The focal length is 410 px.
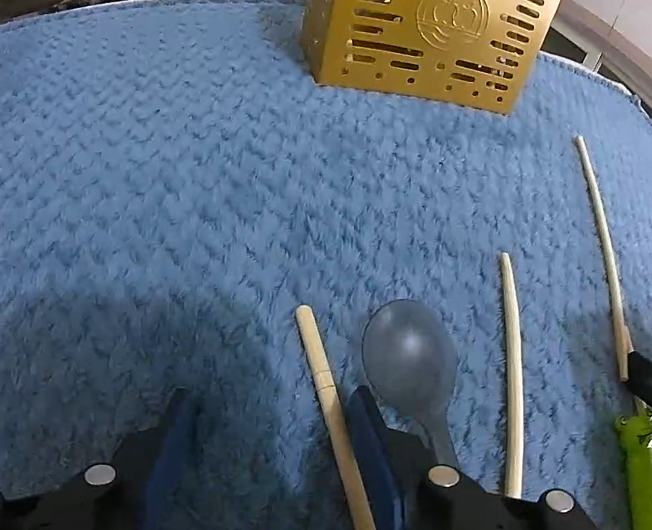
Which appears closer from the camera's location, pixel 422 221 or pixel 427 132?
pixel 422 221

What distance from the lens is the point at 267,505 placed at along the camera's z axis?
0.339 feet

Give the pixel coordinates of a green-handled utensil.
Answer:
[639,499]

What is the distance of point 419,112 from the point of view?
9.54 inches

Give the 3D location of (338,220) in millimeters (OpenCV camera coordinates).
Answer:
(5, -19, 172)

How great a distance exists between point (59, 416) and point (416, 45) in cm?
26.3

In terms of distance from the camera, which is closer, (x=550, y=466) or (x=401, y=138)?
(x=550, y=466)

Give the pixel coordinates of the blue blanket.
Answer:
(72, 207)

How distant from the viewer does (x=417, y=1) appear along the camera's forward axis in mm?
198

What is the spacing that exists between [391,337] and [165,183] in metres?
0.115

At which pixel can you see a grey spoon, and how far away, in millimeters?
(409, 354), 126 millimeters

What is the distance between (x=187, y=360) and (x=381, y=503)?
0.077m

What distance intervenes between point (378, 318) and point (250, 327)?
44 mm

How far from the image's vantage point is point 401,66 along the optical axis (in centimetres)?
23.6

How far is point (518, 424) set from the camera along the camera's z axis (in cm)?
13.0

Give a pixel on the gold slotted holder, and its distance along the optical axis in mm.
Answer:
[428,10], 204 mm

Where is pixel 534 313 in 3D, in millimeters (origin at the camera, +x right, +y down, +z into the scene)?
(95, 20, 167)

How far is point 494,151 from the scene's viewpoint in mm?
236

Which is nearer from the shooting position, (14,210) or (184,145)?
(14,210)

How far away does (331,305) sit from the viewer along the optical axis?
0.484 feet

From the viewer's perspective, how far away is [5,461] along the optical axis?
0.089 meters
